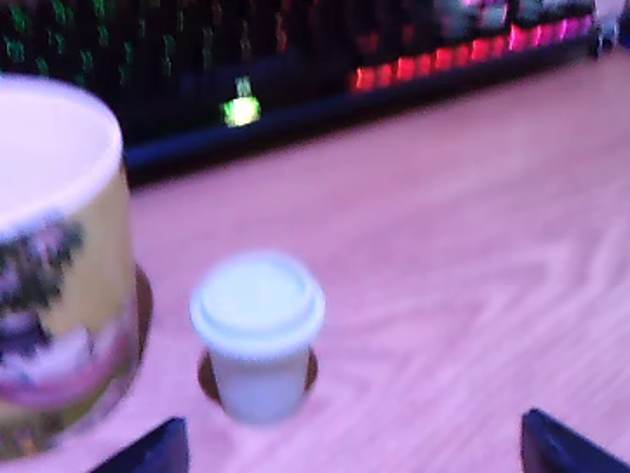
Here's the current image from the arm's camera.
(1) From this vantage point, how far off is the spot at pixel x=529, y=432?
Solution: 12.1cm
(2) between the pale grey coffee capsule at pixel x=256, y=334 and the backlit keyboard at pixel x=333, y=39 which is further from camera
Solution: The backlit keyboard
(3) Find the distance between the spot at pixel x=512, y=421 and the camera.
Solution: 22.9cm
